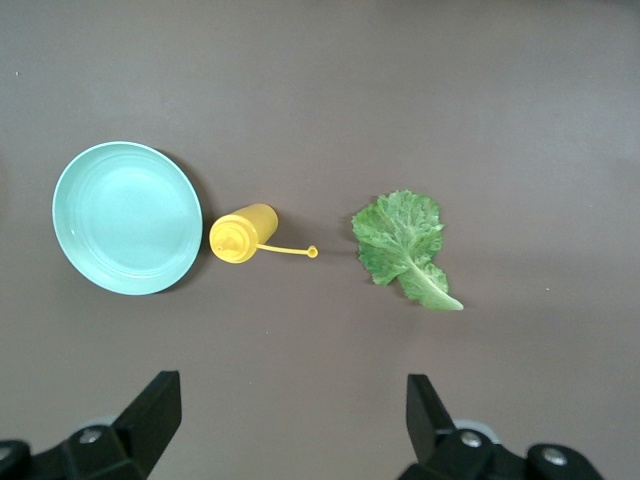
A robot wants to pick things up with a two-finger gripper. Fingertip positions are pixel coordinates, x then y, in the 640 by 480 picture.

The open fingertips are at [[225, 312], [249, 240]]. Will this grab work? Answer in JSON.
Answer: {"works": false, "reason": "finger_hits_object"}

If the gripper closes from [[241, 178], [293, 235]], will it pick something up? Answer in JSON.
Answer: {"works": false, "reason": "misses"}

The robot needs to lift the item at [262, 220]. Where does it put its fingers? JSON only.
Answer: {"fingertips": [[223, 273], [261, 199]]}

